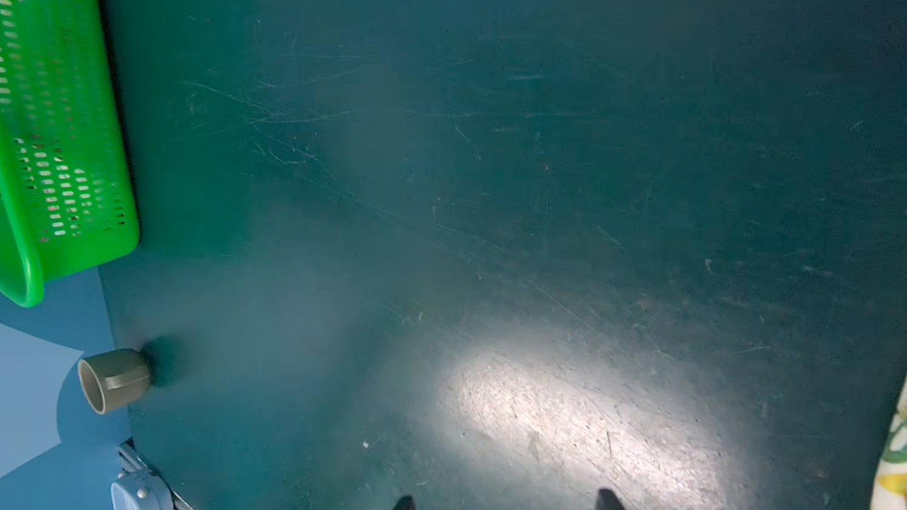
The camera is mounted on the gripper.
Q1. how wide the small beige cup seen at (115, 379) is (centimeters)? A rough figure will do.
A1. Roughly 8 cm

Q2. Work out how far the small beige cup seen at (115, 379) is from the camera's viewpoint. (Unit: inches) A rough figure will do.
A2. Roughly 19 in

